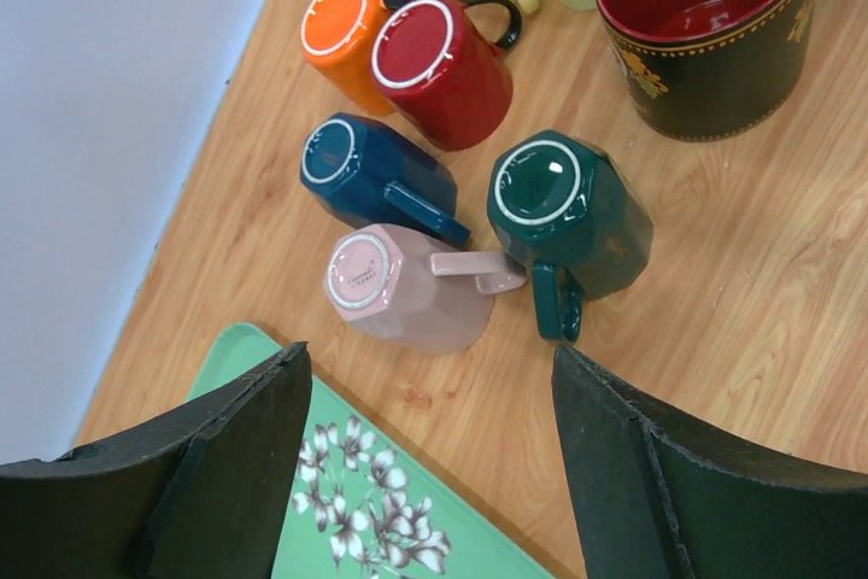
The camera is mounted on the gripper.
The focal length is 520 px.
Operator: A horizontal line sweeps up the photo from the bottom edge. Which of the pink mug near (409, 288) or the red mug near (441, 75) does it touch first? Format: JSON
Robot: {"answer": "the pink mug"}
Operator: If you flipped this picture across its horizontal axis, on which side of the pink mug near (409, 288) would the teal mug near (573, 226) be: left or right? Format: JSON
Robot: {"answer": "right"}
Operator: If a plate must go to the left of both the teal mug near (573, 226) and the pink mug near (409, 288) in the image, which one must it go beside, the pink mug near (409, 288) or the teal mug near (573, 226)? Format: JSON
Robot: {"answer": "the pink mug"}
